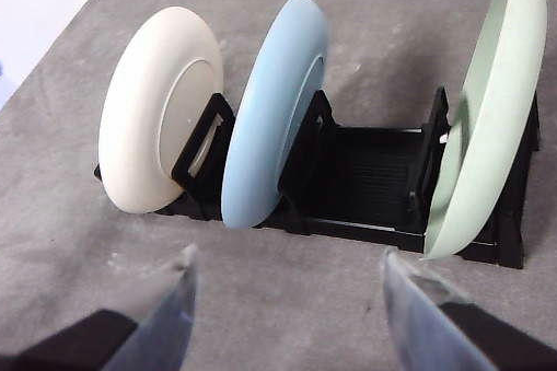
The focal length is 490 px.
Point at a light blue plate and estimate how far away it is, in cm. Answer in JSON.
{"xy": [285, 82], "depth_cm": 32.6}
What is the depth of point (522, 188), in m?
0.33
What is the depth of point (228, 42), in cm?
69.0
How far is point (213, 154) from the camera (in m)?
0.53
